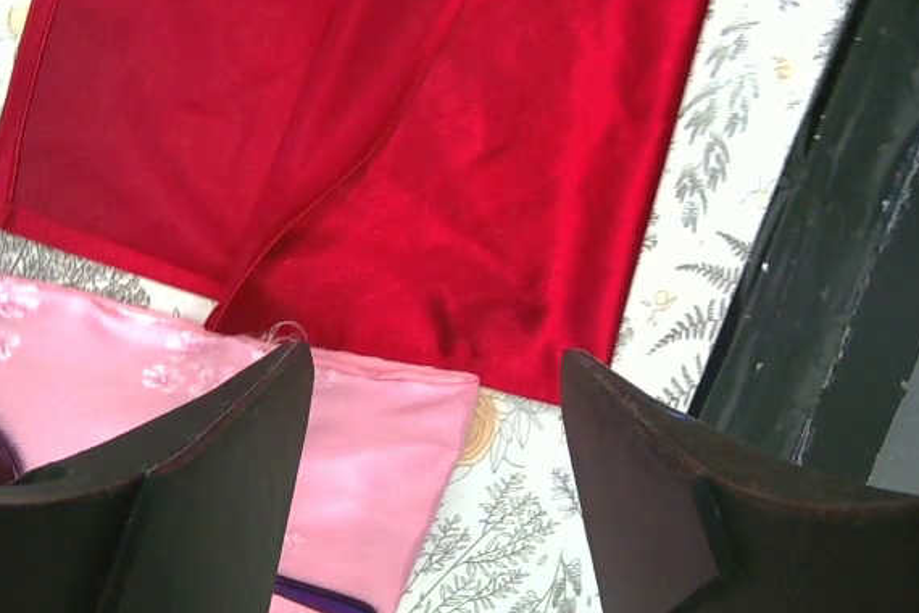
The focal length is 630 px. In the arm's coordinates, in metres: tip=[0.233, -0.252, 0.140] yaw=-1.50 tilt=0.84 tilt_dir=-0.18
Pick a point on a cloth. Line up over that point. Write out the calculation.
Cloth: at (416, 92)
Where the gripper would land: (359, 308)
Offset right in the picture ≈ 0.023 m
Offset up in the picture ≈ 0.089 m
Picture right, in the arm's axes = (cos(yaw), sin(yaw)) = (cos(-1.50), sin(-1.50)) = (0.071, -0.997)
Picture up, in the arm's axes = (-sin(yaw), cos(yaw)) = (0.997, 0.071)
Move = offset right · picture right + offset up · picture up = 0.023 · (0.071, -0.997) + 0.089 · (0.997, 0.071) = (0.090, -0.017) m
Goal = tip + move = (0.233, -0.252) + (0.090, -0.017) = (0.323, -0.269) m
Distance to move = √(0.090² + (-0.017)²) = 0.092 m
Lined up before the move (within 0.02 m)? 0.092 ≥ 0.02, so no
